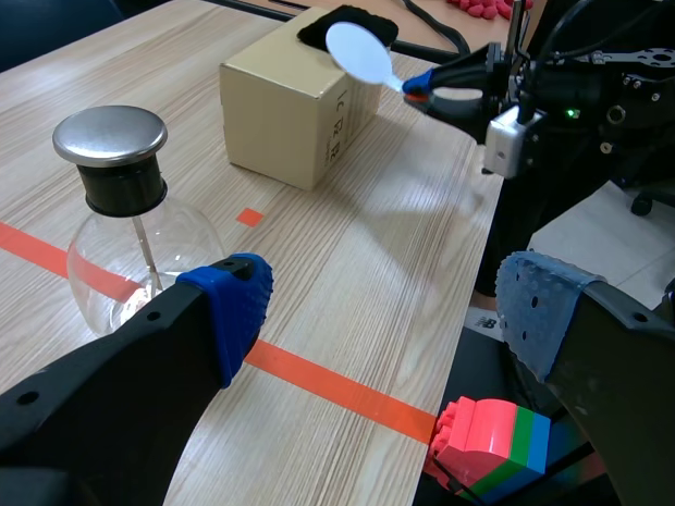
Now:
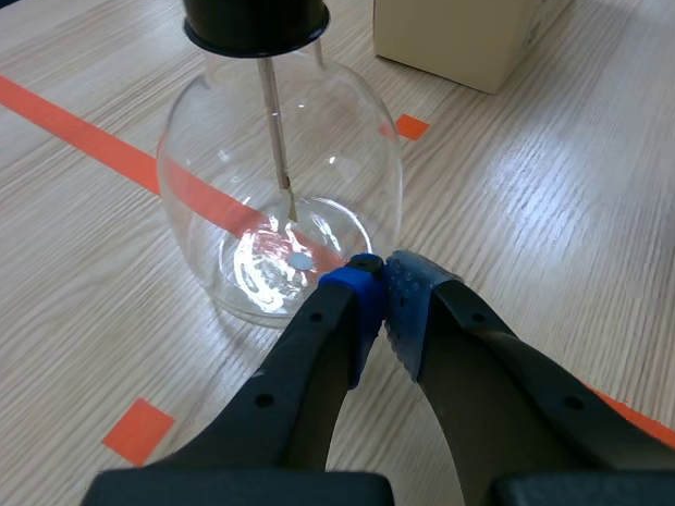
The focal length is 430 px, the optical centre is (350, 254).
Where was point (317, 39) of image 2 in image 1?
[163, 200]
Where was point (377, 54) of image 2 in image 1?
[230, 162]
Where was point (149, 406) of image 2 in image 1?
hidden
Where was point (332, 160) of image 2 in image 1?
[178, 257]
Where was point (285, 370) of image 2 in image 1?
on the gripper
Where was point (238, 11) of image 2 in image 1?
[118, 197]
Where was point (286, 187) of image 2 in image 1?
[153, 271]
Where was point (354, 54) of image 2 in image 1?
[215, 160]
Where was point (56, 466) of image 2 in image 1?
out of view
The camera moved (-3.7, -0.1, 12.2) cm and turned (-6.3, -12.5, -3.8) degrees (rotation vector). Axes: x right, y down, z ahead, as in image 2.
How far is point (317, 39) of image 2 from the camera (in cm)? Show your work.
Same point in image 1: (163, 200)
Lens distortion: small
With the camera's turn undone = (163, 200) rotated by (6.3, 12.5, 3.8) degrees = (269, 147)
Shift in y = 147 - 39 = 108 px
Pixels from centre = 147 - 254 = -107 px
Depth = (focal length * move down - pixels from centre * move ahead) / shift = (430 * (-0.1) - (-107) * 12.2) / 108 = (-43 - (-1305.4)) / 108 = 1262.4 / 108 = 11.7 cm
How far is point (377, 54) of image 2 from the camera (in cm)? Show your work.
Same point in image 1: (230, 162)
Lens distortion: small
With the camera's turn undone = (230, 162) rotated by (6.3, 12.5, 3.8) degrees = (332, 110)
Shift in y = 110 - 54 = 56 px
Pixels from centre = 110 - 254 = -144 px
Depth = (focal length * move down - pixels from centre * move ahead) / shift = (430 * (-0.1) - (-144) * 12.2) / 56 = (-43 - (-1756.8)) / 56 = 1713.8 / 56 = 30.6 cm
